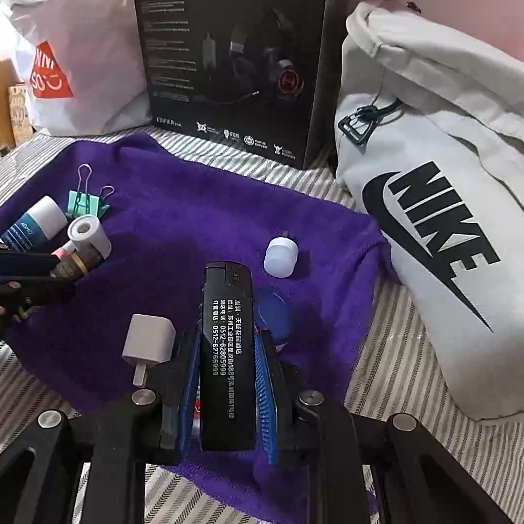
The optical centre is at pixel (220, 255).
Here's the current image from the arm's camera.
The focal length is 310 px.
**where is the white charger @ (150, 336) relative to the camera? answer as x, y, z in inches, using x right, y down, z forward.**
(-1.8, 1.8, 6.8)

